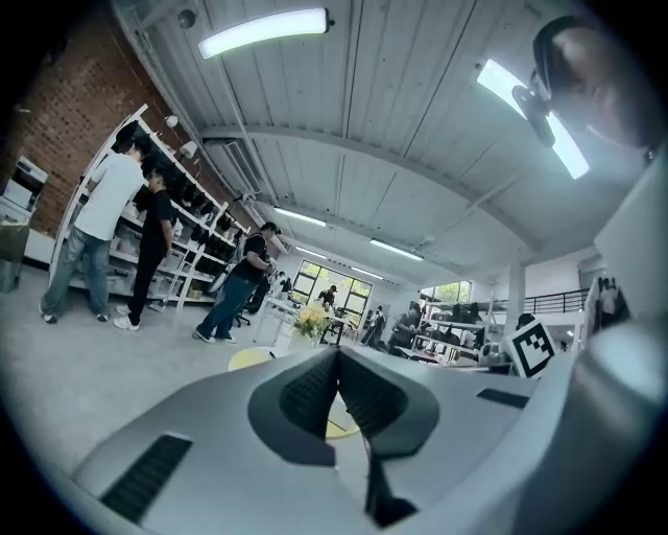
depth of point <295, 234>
About 4.70 metres.
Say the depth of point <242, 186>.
Depth: 2.75 metres.
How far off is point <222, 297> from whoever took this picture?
About 1.66 metres.
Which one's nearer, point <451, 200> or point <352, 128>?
Should be point <352, 128>.
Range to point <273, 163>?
I'd say 2.34 metres.
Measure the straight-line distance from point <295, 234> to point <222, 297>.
Looks like 3.34 metres.
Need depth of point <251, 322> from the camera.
Looks like 3.07 metres.
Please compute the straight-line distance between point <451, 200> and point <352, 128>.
Approximately 1.61 metres.
